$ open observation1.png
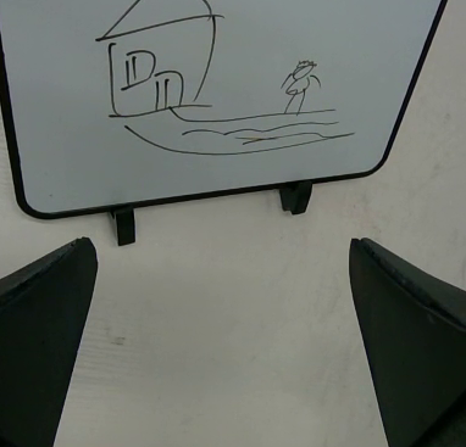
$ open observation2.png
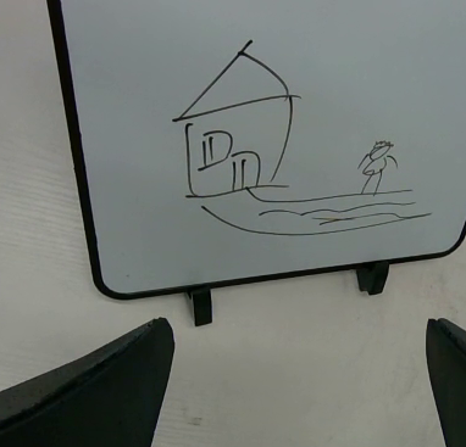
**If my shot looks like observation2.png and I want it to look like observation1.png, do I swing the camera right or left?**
Right.

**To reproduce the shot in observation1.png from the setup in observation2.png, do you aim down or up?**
Down.

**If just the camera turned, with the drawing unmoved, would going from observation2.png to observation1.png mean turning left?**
No.

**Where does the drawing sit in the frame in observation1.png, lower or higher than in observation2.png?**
Higher.

